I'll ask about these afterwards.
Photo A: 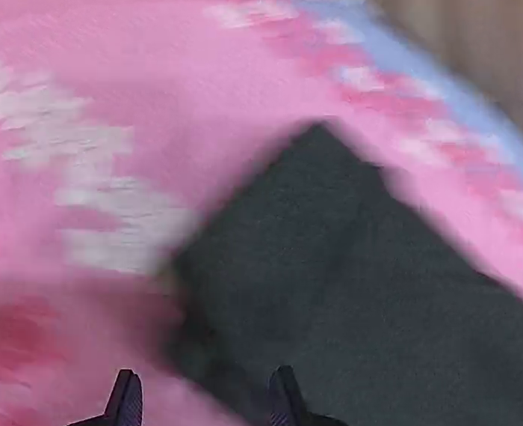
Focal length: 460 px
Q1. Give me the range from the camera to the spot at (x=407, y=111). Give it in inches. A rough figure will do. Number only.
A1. 15

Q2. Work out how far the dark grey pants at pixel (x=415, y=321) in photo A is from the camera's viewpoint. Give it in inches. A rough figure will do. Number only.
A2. 9

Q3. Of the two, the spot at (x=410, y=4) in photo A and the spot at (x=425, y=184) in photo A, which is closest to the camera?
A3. spot at (x=425, y=184) in photo A

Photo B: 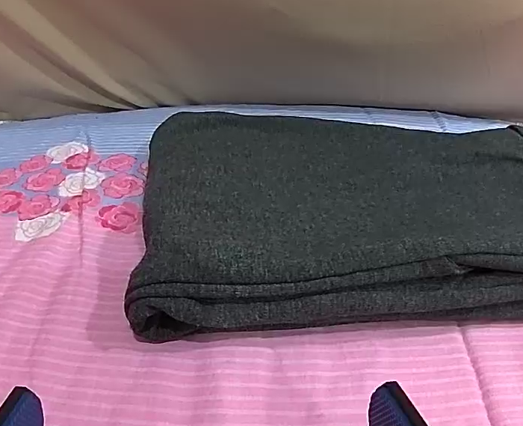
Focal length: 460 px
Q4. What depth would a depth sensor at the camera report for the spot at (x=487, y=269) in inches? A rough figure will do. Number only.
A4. 8

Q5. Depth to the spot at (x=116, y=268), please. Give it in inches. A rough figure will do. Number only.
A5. 9

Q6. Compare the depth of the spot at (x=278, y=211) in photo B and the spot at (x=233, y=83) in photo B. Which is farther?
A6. spot at (x=233, y=83) in photo B

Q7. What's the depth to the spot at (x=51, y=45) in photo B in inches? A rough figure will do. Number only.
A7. 14

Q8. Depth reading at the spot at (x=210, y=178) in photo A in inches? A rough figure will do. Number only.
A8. 10

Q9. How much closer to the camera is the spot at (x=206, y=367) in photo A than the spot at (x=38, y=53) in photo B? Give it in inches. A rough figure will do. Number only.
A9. 7

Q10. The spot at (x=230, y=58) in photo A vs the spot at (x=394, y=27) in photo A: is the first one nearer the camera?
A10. yes

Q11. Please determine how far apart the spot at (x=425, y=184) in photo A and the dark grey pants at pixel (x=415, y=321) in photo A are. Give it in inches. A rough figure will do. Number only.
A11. 5

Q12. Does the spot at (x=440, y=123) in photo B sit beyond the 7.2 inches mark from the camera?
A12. yes

